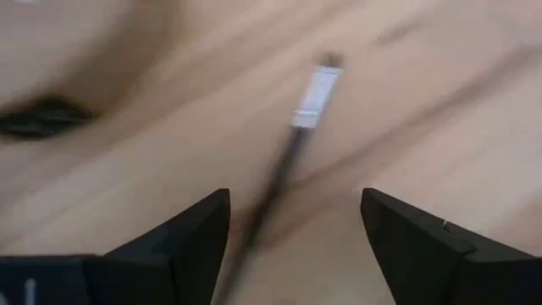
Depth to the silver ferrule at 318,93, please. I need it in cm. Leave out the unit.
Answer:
12.3
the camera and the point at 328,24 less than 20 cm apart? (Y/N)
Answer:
Y
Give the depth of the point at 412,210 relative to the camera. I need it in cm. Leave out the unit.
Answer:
8.3
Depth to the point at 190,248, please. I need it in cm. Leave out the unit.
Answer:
6.8
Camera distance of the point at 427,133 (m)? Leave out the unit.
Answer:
0.120
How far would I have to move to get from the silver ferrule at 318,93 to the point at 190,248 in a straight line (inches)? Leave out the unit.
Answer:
3.3
